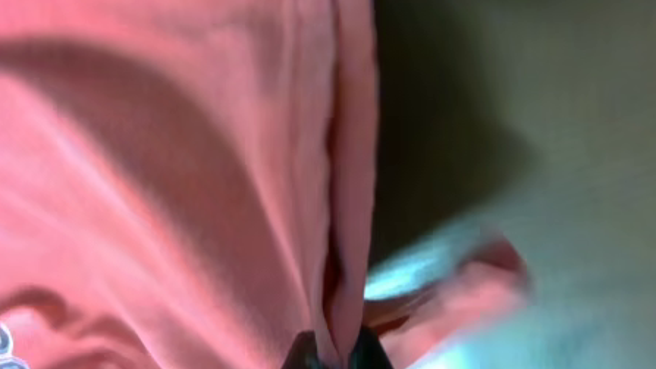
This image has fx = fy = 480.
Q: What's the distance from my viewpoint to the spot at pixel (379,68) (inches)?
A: 8.6
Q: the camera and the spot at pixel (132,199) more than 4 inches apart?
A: Yes.
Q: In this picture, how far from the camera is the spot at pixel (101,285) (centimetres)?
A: 24.4
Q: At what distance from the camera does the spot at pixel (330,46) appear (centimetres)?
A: 19.9
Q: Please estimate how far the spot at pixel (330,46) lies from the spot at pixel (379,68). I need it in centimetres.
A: 2.9
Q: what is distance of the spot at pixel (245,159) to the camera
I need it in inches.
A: 8.4
